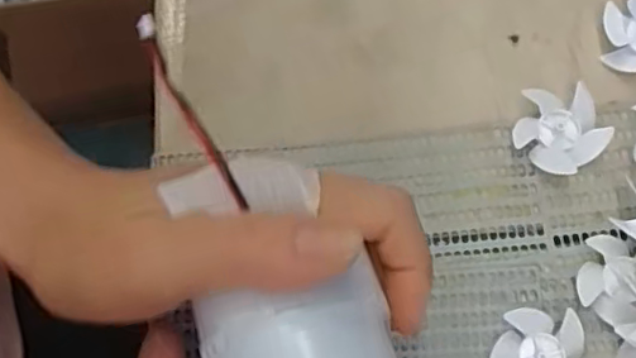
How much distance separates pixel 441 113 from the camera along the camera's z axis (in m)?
0.318

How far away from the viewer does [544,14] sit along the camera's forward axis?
322mm

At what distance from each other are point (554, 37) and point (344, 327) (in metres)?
0.189

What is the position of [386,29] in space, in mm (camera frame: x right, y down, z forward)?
(31, -67, 330)

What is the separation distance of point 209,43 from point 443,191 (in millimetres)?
122

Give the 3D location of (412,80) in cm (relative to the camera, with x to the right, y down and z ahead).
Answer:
(4.3, -4.4, 32.3)

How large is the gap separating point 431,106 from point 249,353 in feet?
0.527

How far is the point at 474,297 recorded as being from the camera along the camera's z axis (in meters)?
0.295

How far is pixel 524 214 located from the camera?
0.990 feet

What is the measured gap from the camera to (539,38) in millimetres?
319

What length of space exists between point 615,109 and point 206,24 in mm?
185

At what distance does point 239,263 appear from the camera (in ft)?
0.610

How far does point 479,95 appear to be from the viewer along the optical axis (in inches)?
12.49

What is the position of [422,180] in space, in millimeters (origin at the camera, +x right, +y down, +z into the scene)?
(45, 1, 311)

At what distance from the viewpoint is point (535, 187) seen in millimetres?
304

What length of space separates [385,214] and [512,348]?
100 mm

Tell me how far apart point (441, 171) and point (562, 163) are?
0.051 metres

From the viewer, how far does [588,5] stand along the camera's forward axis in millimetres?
322
